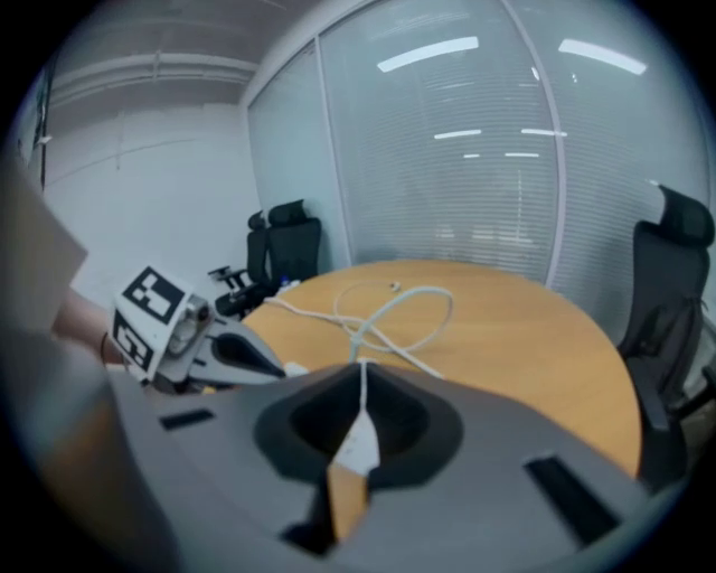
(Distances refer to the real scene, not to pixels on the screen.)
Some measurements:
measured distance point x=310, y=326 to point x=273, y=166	150 cm
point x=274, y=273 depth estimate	124 cm
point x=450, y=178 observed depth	60 cm
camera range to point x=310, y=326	40 cm
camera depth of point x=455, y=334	31 cm
